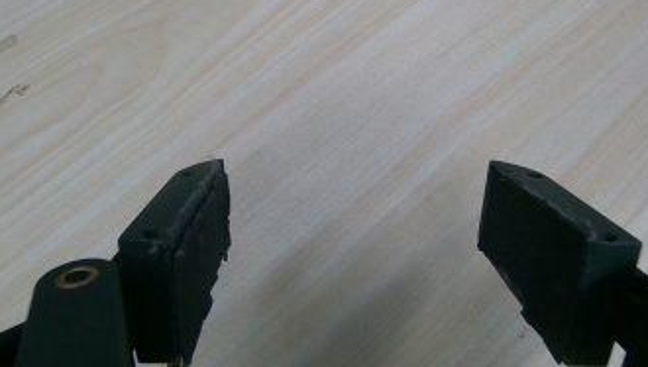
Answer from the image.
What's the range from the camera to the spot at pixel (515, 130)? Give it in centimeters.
Close to 14.4cm.
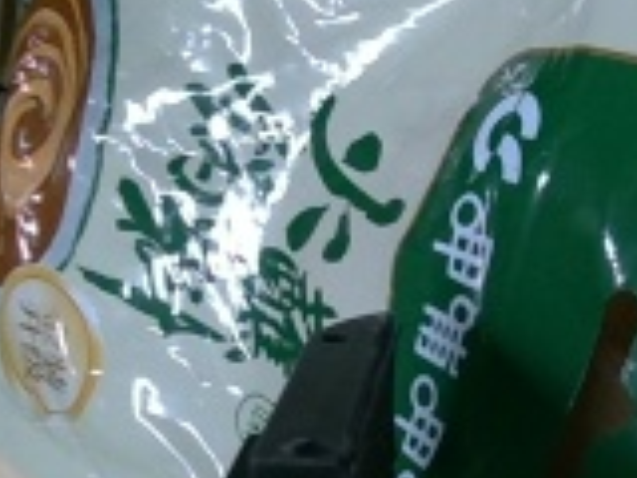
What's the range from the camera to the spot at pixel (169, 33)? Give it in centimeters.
Close to 15.1cm.
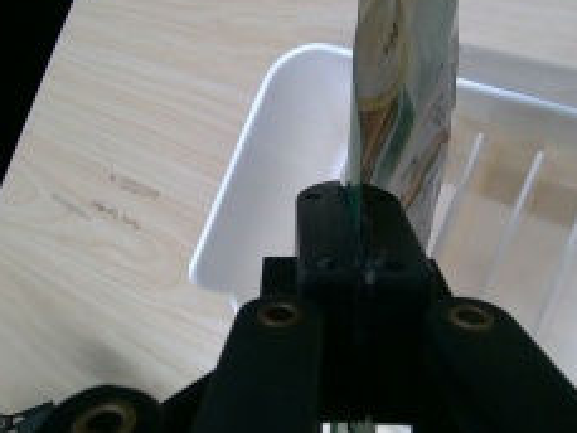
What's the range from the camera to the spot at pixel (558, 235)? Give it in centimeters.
Close to 26.6cm.
